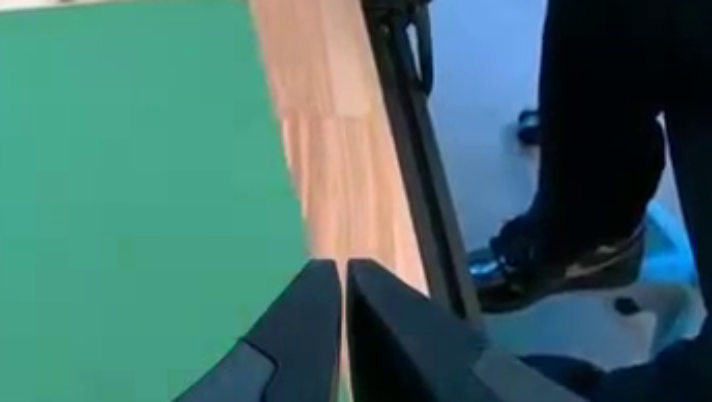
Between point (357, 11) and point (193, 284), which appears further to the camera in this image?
point (357, 11)

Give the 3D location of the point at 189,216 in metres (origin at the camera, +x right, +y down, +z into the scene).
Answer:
(-0.064, 0.006, 0.251)

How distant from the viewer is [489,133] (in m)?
1.327

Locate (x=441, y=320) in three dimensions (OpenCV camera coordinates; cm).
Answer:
(1.0, 1.5, 8.5)

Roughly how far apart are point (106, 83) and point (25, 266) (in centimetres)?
8.2

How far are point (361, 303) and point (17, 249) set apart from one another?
17.9 centimetres

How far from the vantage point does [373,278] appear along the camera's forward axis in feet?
0.326

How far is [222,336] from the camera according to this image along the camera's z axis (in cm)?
23.7

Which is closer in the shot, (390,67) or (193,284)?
(193,284)

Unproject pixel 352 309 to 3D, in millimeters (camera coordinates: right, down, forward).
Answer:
(-1, 15, 93)

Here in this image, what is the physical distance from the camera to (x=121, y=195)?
24.5cm

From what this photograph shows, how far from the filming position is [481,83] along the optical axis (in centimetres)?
137.3

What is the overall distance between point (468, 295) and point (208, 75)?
141 mm

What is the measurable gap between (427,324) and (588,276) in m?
0.963

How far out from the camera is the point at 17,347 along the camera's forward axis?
0.212m

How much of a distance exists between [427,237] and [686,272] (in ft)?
3.105

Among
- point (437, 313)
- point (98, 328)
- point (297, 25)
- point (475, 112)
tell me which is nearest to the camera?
point (437, 313)

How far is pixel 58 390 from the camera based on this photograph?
21.1 cm

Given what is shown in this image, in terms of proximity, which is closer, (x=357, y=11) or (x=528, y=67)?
(x=357, y=11)

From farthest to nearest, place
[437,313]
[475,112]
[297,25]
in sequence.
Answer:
[475,112] > [297,25] > [437,313]

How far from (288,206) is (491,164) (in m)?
1.069

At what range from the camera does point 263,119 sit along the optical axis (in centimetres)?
28.0

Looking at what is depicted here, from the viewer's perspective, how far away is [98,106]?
257mm
